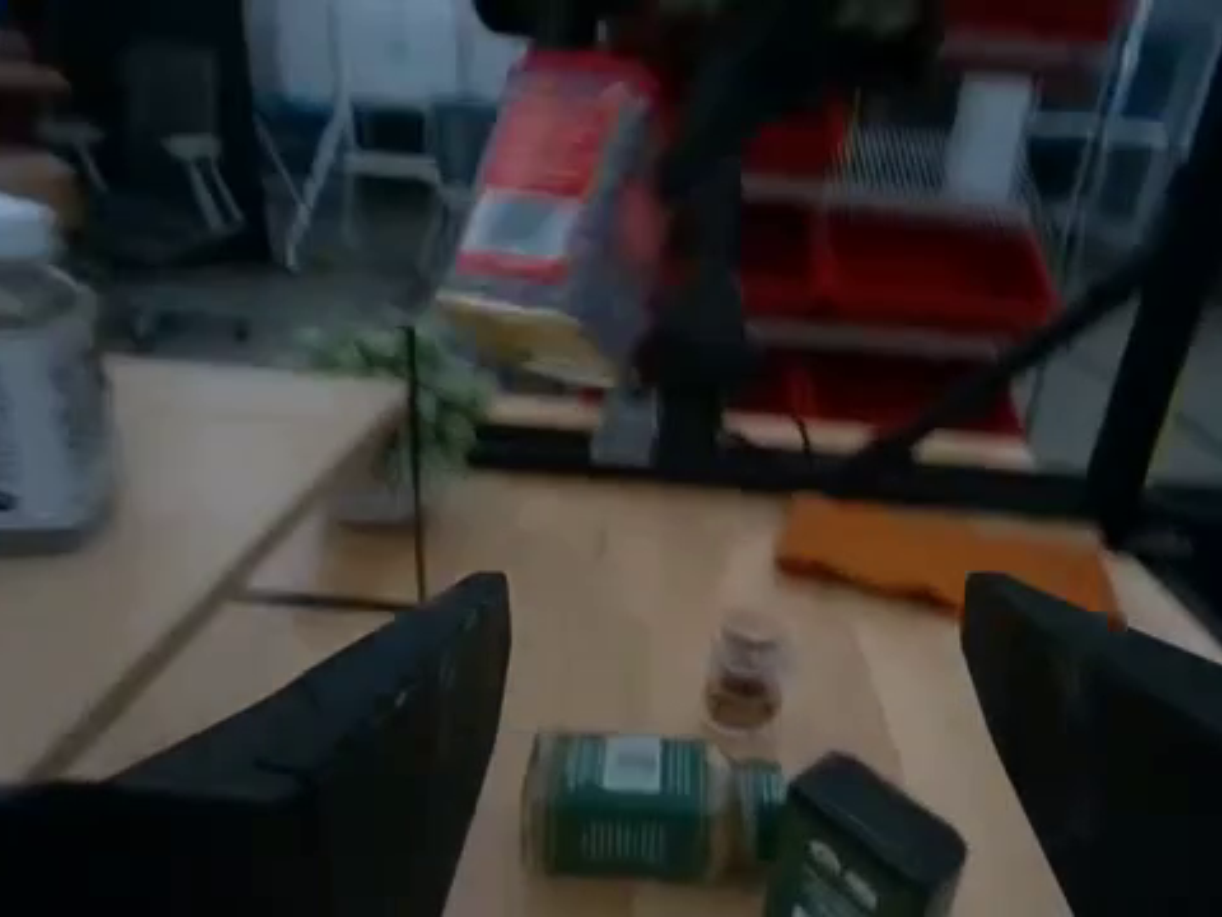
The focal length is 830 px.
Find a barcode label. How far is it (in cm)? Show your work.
Pixel: (520, 225)
Opposite edges: (470, 219), (571, 231)
Size in the image = sqrt((571 - 470)^2 + (231 - 219)^2) = 102 px
Actual size: about 3.0 cm
Depth = focal length * actual size / size in the image = 830 * 3.0 / 102 = 24.4 cm
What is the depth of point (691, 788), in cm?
33.4
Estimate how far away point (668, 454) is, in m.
0.71
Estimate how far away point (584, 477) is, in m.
0.70
